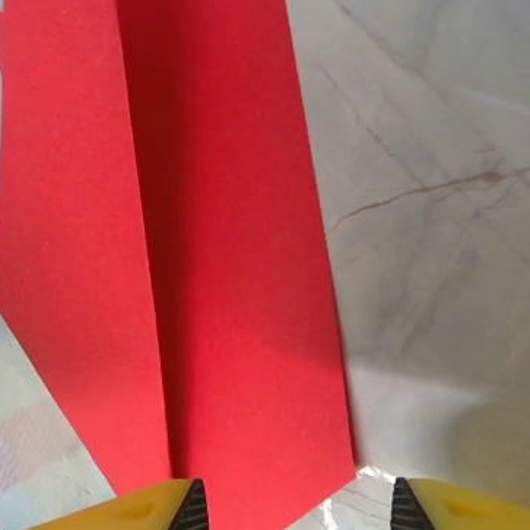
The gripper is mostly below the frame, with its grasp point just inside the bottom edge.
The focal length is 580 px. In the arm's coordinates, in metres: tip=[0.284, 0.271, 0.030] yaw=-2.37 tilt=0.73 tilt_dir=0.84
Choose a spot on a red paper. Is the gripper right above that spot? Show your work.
Red paper: at (240, 260)
Where the gripper would land: (371, 440)
Error right in the picture: about -0.029 m
Error up in the picture: about 0.029 m
Picture right, in the arm's axes = (cos(yaw), sin(yaw)) = (cos(-2.37), sin(-2.37)) = (-0.717, -0.697)
Picture up, in the arm's axes = (-sin(yaw), cos(yaw)) = (0.697, -0.717)
Move = error right * picture right + error up * picture up = -0.029 * (-0.717, -0.697) + 0.029 * (0.697, -0.717) = (0.041, -0.001) m
Target = tip + move = (0.284, 0.271) + (0.041, -0.001) = (0.325, 0.270) m
Distance to move = sqrt(0.041^2 + (-0.001)^2) = 0.041 m
Lined up (within 0.02 m)? 0.041 >= 0.02, so no
